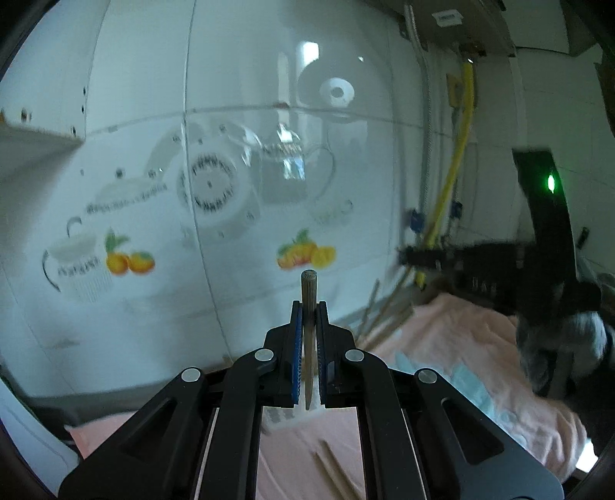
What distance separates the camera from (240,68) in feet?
0.69

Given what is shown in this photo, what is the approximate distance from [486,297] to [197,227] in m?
0.28

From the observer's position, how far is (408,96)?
0.35m

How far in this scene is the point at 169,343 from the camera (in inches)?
10.79

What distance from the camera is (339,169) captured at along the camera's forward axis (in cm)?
32.8

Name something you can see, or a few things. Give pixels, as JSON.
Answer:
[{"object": "green light", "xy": [552, 182]}]

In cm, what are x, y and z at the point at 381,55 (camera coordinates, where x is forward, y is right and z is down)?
(29.3, 12.5, -33.4)

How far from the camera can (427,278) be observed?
54.3 cm

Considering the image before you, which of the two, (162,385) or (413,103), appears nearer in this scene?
(162,385)

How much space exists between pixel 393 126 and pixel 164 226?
1.256ft

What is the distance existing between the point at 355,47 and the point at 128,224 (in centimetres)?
40.2

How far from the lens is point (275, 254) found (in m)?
0.32

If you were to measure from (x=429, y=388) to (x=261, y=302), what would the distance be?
29.6 cm

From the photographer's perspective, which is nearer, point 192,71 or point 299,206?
point 192,71

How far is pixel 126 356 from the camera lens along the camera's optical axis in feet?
0.79

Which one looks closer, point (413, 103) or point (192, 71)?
point (192, 71)

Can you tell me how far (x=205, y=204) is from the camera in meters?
0.25

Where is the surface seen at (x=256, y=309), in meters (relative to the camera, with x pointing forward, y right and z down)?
(0.333, -0.078, 0.088)
